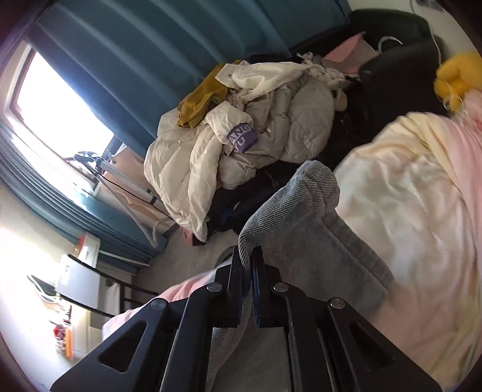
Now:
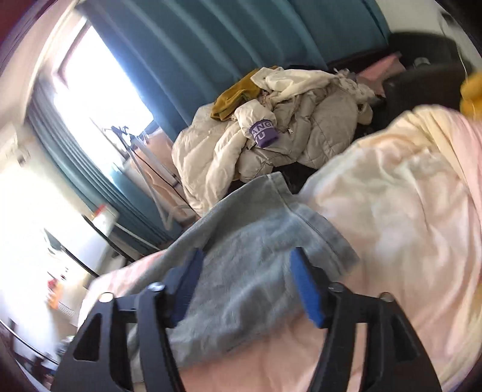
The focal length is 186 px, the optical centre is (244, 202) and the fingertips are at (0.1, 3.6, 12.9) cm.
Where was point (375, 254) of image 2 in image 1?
[394, 269]
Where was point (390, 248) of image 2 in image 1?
[405, 263]
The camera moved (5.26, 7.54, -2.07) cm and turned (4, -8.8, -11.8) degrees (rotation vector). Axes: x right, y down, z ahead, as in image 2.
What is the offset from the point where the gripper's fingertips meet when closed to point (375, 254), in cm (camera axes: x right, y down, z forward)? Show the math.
Same point in image 1: (394, 269)
Lens distortion: too large to triangulate
Estimated depth ≈ 14.8 cm
Right of the camera ≈ 13.1 cm
Down from the camera ≈ 5.2 cm
From the fingertips = (right, down, depth) - fingertips = (13.1, 5.2, 14.8) - (0.1, 3.6, 12.9) = (13.0, 1.6, 1.9) cm
Between the fingers? no
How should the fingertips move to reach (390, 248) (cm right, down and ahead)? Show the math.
Same point in image 1: (405, 263)
Lens distortion: too large to triangulate
Estimated depth ≈ 13.7 cm
Right of the camera ≈ 14.3 cm
Down from the camera ≈ 4.6 cm
From the fingertips = (right, down, depth) - fingertips = (14.3, 4.6, 13.7) - (0.1, 3.6, 12.9) = (14.2, 1.0, 0.8) cm
Between the fingers? no
